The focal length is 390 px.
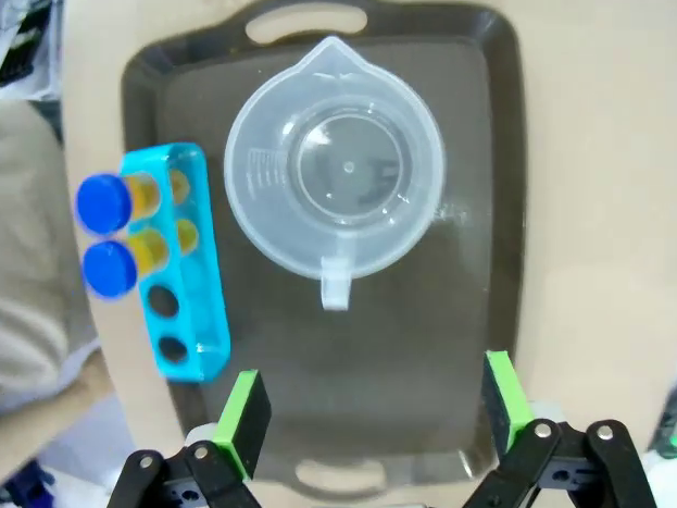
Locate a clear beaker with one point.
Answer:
[335, 185]

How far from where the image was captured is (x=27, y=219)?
309 mm

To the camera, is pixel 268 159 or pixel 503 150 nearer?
pixel 268 159

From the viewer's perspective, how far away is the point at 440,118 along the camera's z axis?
0.855 ft

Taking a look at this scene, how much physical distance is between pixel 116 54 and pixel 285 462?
0.41 metres

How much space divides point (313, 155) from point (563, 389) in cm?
30.0

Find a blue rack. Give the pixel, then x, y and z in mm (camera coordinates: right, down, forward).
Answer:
[190, 306], at (-102, 36, 259)

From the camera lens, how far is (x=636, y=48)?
0.23m

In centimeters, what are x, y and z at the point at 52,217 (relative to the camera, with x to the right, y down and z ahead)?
(-30.7, -4.1, 34.5)

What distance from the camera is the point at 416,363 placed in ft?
1.02

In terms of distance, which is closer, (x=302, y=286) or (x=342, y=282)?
(x=342, y=282)

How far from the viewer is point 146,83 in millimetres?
260

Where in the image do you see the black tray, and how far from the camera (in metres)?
(411, 360), 0.310 metres

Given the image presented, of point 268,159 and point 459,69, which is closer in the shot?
point 268,159

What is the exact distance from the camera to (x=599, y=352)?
29.7 cm

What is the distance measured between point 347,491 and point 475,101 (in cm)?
37.7

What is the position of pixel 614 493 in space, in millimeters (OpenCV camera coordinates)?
(64, 55, 62)

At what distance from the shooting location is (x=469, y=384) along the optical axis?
1.021 ft

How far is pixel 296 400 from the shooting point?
0.33 m

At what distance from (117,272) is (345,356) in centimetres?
19.1
